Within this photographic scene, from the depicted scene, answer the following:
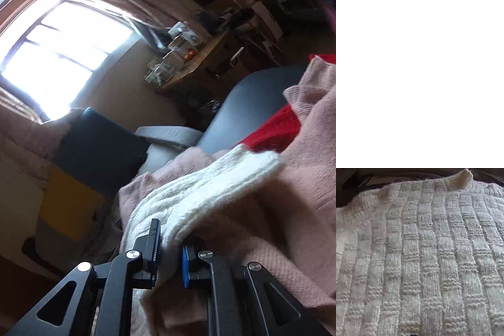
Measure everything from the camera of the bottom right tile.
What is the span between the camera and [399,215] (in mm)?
258

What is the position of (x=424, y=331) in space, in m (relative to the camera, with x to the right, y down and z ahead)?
(0.001, 0.054, 0.118)

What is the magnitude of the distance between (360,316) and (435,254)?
90mm

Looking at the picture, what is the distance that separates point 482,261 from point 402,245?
0.086 meters

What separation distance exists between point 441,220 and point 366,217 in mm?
116

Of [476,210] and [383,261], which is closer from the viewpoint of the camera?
[383,261]

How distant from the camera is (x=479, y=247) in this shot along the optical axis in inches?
7.10

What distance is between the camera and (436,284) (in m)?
0.149

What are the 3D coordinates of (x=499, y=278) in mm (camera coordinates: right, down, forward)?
(67, 22, 145)

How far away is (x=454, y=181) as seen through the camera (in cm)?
33.0

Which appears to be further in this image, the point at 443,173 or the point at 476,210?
the point at 443,173

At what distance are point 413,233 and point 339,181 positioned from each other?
2.037 feet

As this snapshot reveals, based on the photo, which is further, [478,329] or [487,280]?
[487,280]

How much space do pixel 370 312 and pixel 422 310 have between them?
0.043m

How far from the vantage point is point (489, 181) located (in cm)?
61.0

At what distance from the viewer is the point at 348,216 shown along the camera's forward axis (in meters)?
0.285

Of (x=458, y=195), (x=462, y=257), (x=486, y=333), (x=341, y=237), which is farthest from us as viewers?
(x=458, y=195)

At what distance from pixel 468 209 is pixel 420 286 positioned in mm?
150

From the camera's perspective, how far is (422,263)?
0.171 metres

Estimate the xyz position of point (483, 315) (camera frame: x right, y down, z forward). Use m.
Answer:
(0.044, 0.045, 0.118)

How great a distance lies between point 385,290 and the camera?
154mm

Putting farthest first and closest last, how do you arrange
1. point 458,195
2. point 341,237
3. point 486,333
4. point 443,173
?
point 443,173 > point 458,195 > point 341,237 > point 486,333

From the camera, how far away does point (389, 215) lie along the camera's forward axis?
26.1 centimetres
